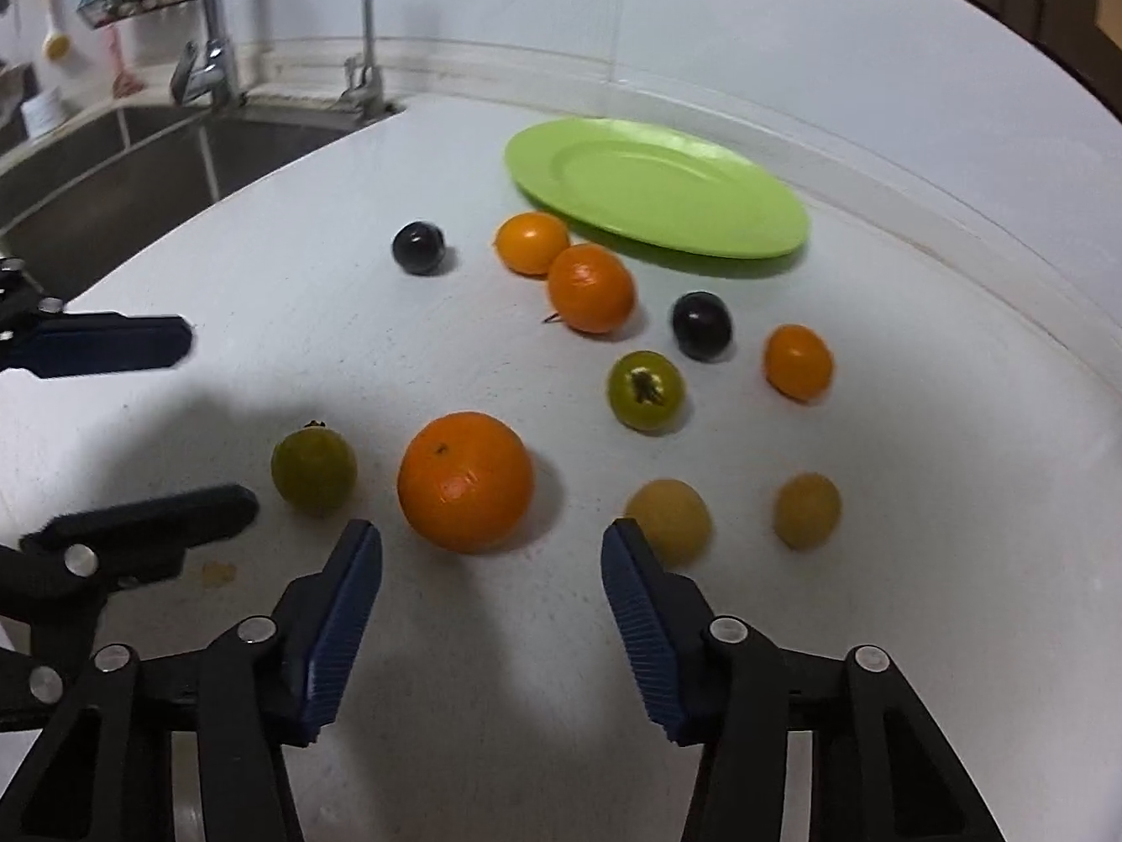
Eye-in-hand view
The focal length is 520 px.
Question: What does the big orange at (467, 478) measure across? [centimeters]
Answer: 3.8 cm, roughly.

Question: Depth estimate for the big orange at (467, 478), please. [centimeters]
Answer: It's roughly 13.7 cm from the lens.

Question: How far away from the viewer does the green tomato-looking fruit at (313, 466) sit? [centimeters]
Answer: Close to 14.9 cm.

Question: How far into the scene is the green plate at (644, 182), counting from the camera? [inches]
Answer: 13.3 in from the camera.

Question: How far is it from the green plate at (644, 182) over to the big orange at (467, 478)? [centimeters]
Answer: Around 28.7 cm, point to point.

